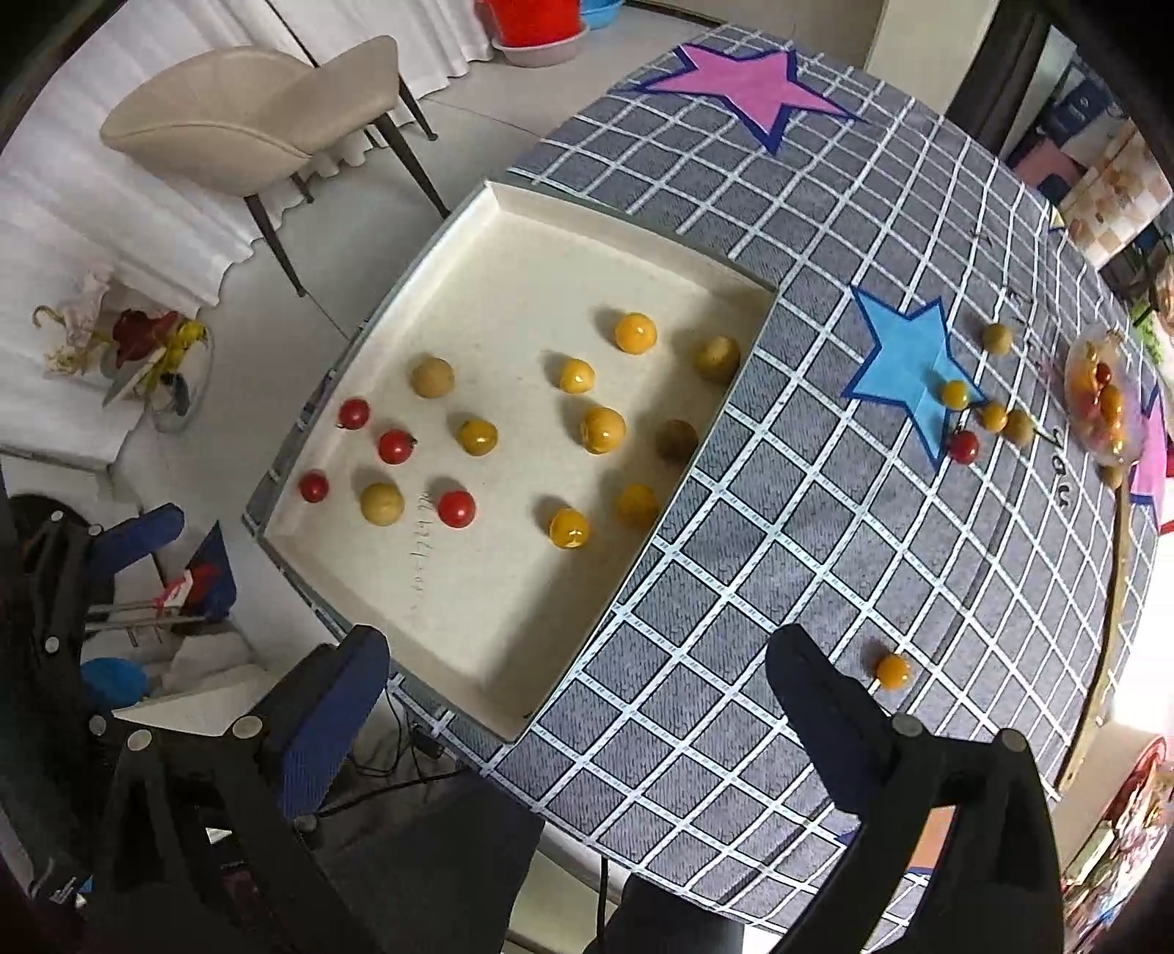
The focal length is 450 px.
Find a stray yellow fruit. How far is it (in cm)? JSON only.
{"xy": [601, 432], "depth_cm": 23.0}
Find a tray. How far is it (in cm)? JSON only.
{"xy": [527, 279], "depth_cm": 27.0}
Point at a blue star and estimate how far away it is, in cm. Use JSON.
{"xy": [910, 362], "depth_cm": 23.2}
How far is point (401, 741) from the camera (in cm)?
79.7
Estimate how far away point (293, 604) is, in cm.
88.8
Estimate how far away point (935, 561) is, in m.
0.217
